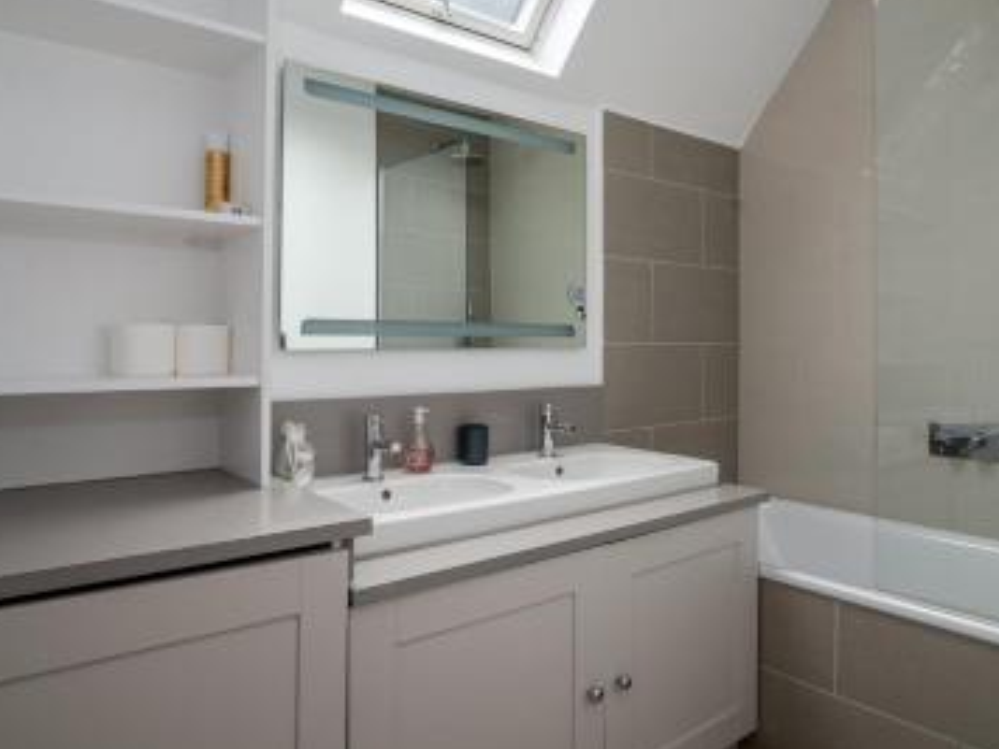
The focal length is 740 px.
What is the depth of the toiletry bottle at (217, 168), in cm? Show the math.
Edge pixels: (217, 135), (217, 211)
True size ≈ 15.4 cm
Size in pixels = 211 - 135 = 76 px
Depth = focal length × true size / size in pixels = 740 × 15.4 / 76 = 149.9 cm
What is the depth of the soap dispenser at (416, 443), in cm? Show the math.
Edge pixels: (417, 405), (419, 474)
True size ≈ 16.7 cm
Size in pixels = √((419 - 417)² + (474 - 405)²) = 69 px
Depth = focal length × true size / size in pixels = 740 × 16.7 / 69 = 179.1 cm
